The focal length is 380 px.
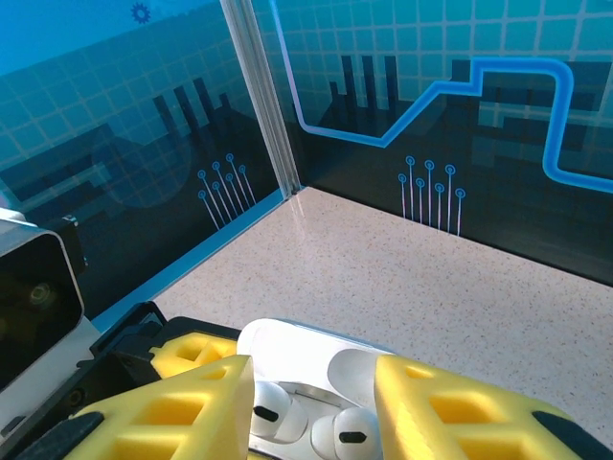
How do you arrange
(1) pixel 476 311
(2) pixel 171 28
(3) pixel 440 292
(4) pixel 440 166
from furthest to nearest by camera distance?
(2) pixel 171 28
(4) pixel 440 166
(3) pixel 440 292
(1) pixel 476 311

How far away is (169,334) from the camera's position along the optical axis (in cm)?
15.2

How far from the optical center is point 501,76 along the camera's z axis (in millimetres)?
464

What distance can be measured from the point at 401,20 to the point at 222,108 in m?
0.394

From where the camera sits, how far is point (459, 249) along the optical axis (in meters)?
0.627

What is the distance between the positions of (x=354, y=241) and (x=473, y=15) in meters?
0.392

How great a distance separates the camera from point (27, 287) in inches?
4.54

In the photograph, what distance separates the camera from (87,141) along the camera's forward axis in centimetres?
61.2

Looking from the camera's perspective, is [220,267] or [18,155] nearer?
[18,155]

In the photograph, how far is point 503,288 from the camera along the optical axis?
0.547 meters

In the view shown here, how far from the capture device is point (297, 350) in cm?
12.0

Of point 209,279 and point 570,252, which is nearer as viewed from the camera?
point 570,252

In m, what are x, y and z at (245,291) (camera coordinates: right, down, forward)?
(-0.109, 0.102, 0.660)

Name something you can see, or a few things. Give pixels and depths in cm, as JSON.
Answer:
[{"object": "open lid", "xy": [297, 340], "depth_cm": 12.1}]

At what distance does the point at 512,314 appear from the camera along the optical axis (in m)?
0.510

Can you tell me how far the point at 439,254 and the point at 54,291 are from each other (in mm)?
590

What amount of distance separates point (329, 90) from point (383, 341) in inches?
17.70

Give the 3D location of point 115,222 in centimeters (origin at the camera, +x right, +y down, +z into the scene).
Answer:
(-35.3, -2.0, 68.4)
